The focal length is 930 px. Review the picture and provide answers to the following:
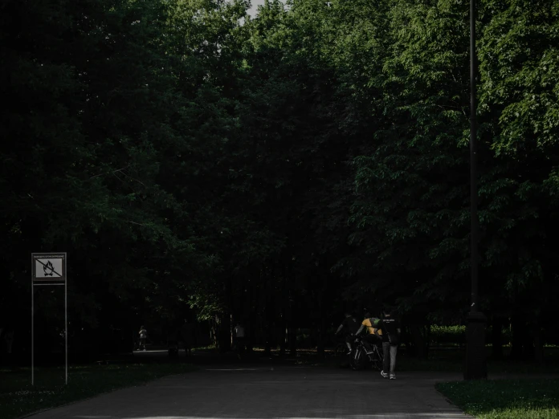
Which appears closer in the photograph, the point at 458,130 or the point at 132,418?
the point at 132,418

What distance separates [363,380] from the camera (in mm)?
23057

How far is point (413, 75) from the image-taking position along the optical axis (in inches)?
1182

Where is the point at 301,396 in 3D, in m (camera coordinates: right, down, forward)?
(0.42, 3.54, 17.61)

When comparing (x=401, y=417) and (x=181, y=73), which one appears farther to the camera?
(x=181, y=73)

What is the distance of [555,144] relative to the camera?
86.3 feet

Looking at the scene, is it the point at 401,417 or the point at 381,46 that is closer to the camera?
the point at 401,417

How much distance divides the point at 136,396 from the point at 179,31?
26.3 m

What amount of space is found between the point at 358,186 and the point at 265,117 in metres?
6.28

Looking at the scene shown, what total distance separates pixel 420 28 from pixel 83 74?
11605 mm

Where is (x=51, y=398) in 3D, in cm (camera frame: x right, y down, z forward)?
(-420, 348, 1706)

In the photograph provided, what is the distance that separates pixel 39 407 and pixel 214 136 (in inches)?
835

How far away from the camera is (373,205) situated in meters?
30.8

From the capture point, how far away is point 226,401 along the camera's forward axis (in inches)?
647

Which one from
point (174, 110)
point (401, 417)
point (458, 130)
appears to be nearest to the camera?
point (401, 417)

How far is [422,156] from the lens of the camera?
99.0ft

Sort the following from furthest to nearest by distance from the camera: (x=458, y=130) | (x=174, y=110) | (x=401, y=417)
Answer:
(x=174, y=110) → (x=458, y=130) → (x=401, y=417)

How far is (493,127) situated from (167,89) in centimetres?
1294

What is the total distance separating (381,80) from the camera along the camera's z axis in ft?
104

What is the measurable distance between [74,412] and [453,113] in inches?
709

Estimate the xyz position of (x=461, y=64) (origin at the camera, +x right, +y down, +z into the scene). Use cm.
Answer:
(590, -471, 3015)

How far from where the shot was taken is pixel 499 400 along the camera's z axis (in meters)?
15.8

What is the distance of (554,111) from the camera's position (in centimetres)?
2403
